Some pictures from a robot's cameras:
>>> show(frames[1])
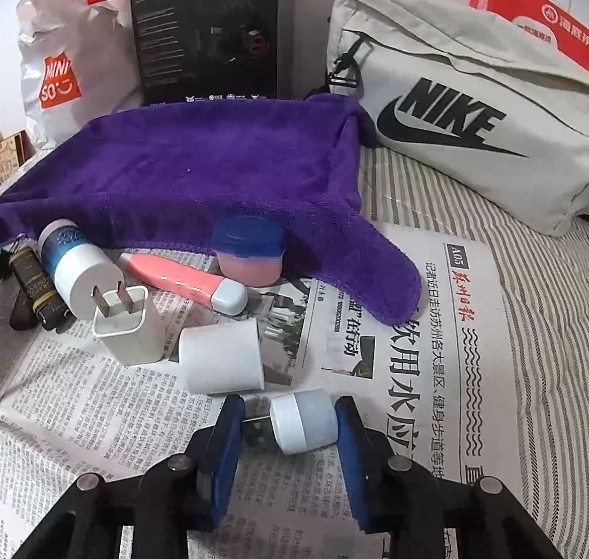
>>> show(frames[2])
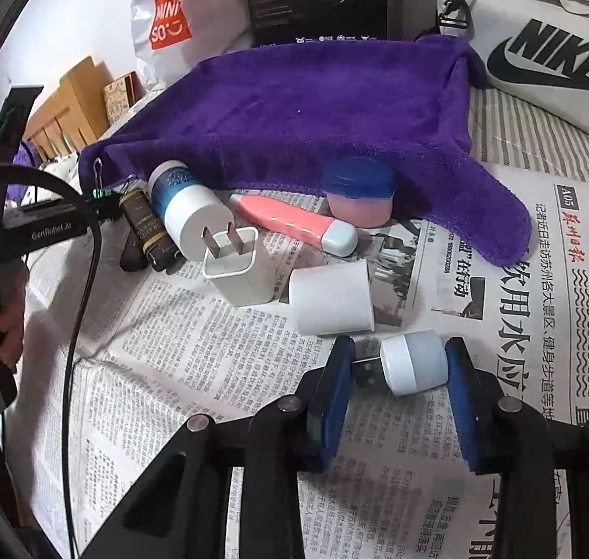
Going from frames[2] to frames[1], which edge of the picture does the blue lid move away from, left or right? right
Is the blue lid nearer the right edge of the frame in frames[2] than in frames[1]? yes
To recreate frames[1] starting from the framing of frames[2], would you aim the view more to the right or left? right
